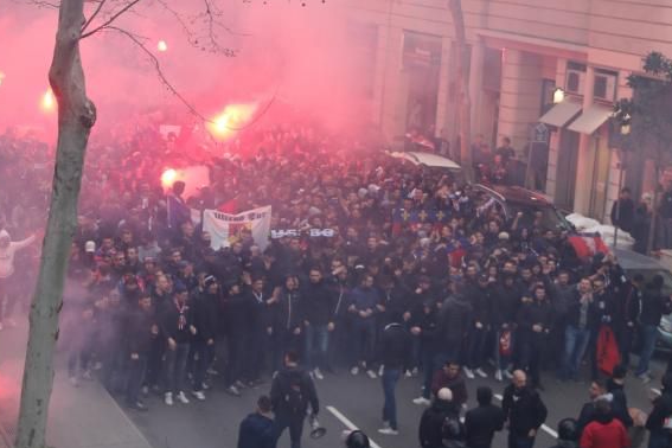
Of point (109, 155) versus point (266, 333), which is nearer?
point (266, 333)

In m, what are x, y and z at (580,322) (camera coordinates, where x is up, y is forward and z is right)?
(-1.22, 15.84, 3.01)

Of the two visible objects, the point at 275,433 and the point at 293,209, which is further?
the point at 293,209

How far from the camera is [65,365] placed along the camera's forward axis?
48.3 feet

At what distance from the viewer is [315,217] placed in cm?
1818

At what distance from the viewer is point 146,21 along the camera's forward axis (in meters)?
36.8

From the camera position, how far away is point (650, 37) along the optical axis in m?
25.0

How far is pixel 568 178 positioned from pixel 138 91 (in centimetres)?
1129

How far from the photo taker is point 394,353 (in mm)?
13374

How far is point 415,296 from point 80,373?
3.98m

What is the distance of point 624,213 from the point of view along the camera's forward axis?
2360cm

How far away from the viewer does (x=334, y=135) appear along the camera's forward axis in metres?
29.4

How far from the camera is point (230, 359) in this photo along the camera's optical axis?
1434 cm

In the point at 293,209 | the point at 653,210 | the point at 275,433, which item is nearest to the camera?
the point at 275,433

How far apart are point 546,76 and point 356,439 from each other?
2096cm

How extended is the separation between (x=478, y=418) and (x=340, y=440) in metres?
2.35

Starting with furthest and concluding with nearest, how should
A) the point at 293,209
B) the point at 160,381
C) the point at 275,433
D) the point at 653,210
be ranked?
1. the point at 653,210
2. the point at 293,209
3. the point at 160,381
4. the point at 275,433

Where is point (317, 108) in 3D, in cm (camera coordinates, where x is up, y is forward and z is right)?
(318, 3454, -52)

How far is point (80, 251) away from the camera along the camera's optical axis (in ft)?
52.5

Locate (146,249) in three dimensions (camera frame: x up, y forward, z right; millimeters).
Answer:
(-336, 16370, -2482)

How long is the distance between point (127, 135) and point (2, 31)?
686 inches

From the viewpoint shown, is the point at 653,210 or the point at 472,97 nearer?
the point at 653,210

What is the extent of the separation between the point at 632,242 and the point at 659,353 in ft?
17.2
